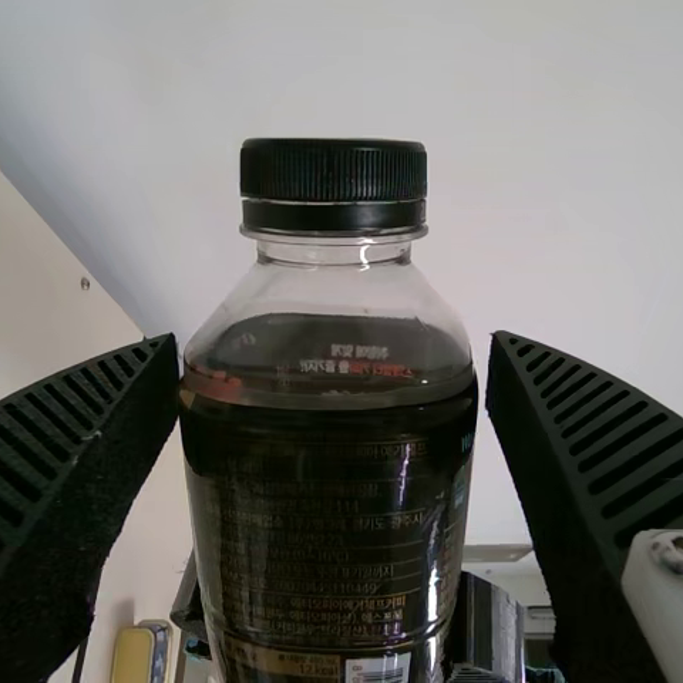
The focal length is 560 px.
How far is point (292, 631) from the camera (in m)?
0.105
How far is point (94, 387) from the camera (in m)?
0.104
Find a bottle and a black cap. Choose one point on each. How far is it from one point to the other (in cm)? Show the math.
Bottle: pixel (329, 384), depth ≈ 9.8 cm
Black cap: pixel (300, 185), depth ≈ 10.1 cm
Difference across the image ≈ 3.6 cm
Depth difference = 10.1 - 9.8 = 0.3 cm
Distance = sqrt(difference across the image^2 + depth difference^2) = sqrt(3.6^2 + 0.3^2) = 3.6 cm
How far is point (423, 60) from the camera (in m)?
0.443
